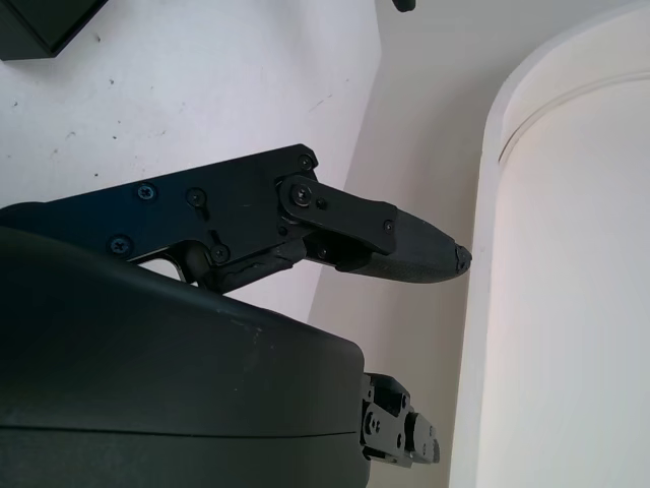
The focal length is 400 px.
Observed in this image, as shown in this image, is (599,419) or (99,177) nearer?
(99,177)

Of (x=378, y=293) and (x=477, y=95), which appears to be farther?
(x=477, y=95)

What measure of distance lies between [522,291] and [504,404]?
0.20 m

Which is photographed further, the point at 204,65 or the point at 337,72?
the point at 337,72

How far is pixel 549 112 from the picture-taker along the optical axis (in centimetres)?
90.9

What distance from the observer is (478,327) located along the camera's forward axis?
0.58m

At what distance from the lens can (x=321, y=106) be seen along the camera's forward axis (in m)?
0.59

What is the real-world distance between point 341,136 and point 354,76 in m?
0.12

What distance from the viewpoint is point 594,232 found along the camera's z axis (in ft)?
2.46

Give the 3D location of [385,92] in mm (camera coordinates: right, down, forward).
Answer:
(136, -399, 1040)

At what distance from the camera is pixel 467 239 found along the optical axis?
79.4cm

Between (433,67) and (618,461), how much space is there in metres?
0.92

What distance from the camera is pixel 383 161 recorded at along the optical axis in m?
0.95

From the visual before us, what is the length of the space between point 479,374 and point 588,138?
613 millimetres

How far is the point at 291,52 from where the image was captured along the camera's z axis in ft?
1.59

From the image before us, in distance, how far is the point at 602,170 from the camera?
808 mm

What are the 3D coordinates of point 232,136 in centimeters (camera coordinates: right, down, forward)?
(-10.0, -10.7, 39.3)

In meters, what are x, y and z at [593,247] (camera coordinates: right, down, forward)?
(0.484, 0.005, 0.737)

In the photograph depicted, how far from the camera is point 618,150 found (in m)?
0.82

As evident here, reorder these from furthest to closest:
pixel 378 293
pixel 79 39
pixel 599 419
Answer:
1. pixel 378 293
2. pixel 599 419
3. pixel 79 39

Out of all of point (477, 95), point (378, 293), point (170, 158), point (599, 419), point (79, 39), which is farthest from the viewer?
point (477, 95)

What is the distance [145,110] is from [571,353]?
0.71 meters

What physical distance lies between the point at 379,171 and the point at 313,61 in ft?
1.39
